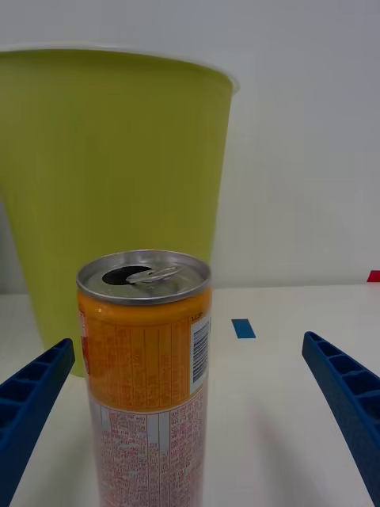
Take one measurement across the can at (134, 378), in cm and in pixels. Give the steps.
True size ≈ 4.6 cm
Edge pixels: (87, 378), (206, 378)
Size in the image = 206 − 87 = 119 px
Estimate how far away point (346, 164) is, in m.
0.39
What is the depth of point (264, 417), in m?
0.22
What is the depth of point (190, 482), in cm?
13.5
